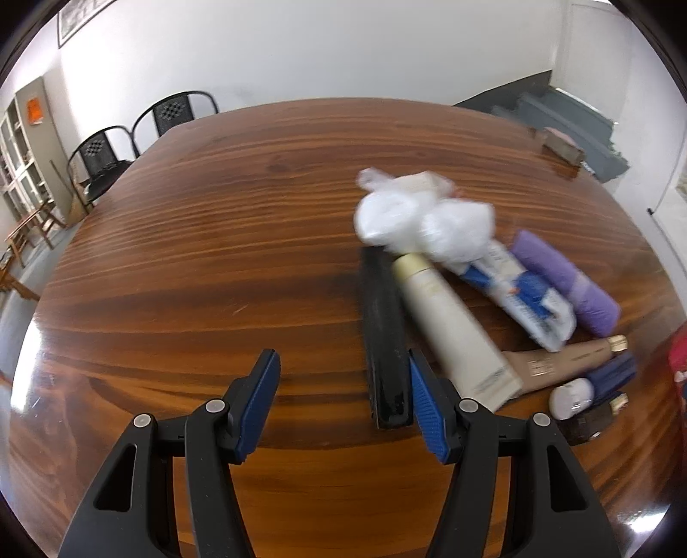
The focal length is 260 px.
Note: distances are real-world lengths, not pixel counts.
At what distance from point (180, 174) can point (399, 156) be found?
0.281 meters

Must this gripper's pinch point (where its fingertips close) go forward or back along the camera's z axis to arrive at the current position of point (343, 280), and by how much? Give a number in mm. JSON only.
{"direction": "forward", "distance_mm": 38}

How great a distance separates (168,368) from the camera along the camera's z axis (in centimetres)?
13.1

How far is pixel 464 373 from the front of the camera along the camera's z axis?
0.113 metres

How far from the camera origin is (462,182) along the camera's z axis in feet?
0.807

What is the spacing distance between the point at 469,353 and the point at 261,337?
0.371 ft

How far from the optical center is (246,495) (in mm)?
91

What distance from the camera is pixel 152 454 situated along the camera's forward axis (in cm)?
4.9

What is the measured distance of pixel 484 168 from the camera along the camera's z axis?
0.902 ft

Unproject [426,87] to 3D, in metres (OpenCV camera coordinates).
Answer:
(0.559, -1.279, 1.271)

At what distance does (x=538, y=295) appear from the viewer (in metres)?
0.121

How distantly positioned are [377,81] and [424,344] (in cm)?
174.3

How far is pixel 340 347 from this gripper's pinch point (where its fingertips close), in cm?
1.1

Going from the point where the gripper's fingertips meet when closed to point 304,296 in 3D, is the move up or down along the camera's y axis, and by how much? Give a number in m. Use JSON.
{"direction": "up", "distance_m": 0.029}

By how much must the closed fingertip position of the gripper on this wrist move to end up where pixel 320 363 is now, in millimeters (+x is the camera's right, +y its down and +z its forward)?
(-10, 6, 5)

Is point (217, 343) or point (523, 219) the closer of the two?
point (217, 343)

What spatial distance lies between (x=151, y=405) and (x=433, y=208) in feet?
0.642

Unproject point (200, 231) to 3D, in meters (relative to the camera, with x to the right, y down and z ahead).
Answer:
(-0.121, -0.048, 0.204)

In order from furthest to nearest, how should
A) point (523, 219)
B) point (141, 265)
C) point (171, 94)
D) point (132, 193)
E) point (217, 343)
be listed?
point (171, 94) → point (132, 193) → point (523, 219) → point (141, 265) → point (217, 343)

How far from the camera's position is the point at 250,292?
6.47 inches

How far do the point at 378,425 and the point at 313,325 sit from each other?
6.9cm

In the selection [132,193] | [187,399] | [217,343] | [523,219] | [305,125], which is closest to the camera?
[187,399]

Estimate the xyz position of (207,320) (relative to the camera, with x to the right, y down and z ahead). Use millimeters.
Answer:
(-83, 21, 152)

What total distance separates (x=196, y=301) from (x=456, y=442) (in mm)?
168

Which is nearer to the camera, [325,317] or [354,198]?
[325,317]

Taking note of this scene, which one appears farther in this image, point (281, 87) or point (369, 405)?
point (281, 87)

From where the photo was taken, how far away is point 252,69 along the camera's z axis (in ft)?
3.826
